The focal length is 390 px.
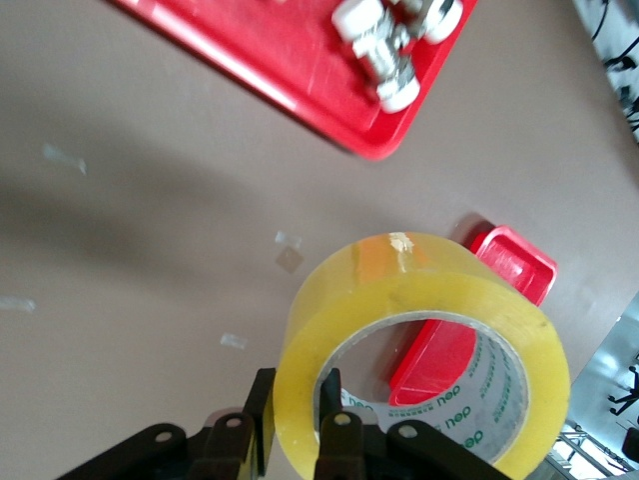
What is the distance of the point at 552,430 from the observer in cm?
14.4

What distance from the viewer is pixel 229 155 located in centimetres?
35.2

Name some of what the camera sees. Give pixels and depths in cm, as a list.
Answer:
- tape [419, 330]: 59.0 cm

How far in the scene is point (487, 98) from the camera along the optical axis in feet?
1.58

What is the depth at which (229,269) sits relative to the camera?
39.8 centimetres

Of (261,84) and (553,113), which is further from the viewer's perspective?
(553,113)

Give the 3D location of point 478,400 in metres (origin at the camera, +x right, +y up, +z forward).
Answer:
(0.070, -0.070, 0.172)

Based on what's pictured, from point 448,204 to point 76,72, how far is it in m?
0.43

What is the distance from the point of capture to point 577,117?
1.926 feet

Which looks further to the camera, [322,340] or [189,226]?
[189,226]

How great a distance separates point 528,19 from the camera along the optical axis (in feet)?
1.52

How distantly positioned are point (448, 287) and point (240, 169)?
0.28 metres

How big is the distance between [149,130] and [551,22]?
0.50m

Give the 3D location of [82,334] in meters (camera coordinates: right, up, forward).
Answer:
(-0.220, -0.082, 0.351)

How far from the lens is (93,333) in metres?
0.36

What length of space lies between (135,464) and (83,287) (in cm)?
28.8

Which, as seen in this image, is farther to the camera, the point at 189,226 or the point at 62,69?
the point at 189,226

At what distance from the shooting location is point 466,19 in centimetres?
40.0
